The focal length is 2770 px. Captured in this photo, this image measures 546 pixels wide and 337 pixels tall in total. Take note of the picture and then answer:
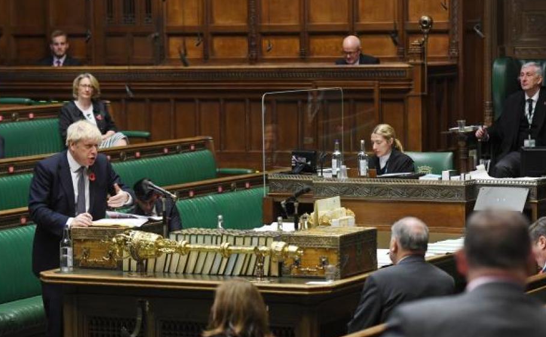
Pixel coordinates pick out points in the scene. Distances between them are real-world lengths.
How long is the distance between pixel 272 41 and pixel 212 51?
33.0 inches

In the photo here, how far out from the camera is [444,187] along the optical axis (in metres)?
18.0

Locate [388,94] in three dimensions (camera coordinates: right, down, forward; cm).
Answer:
(105, -67, 2509)

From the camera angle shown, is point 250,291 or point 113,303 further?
point 113,303

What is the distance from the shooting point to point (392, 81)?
2496 centimetres

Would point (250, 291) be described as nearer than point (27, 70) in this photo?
Yes

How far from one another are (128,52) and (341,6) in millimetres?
3108

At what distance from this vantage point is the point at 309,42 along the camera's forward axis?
96.4 feet

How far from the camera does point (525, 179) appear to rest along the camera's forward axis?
1853 cm

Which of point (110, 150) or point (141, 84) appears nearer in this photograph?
point (110, 150)

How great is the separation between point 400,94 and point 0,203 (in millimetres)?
6581

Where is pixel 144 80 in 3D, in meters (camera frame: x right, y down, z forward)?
(-1.28, -0.87, 27.52)

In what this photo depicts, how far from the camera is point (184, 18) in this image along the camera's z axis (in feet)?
99.6

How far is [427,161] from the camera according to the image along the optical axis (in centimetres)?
2136

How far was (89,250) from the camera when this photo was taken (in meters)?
14.0

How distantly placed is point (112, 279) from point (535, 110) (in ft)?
33.9

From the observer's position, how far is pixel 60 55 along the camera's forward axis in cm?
2854

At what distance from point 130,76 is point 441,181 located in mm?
9956

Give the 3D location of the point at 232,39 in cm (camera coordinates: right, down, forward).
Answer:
(-44, -140, 3009)

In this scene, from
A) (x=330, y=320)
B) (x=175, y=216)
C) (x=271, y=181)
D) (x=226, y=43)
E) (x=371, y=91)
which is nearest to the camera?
(x=330, y=320)

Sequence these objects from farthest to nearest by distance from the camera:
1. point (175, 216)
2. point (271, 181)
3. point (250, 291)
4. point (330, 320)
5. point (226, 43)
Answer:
1. point (226, 43)
2. point (271, 181)
3. point (175, 216)
4. point (330, 320)
5. point (250, 291)

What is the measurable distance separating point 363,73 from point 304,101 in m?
1.46

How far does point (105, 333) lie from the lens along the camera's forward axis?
13883 millimetres
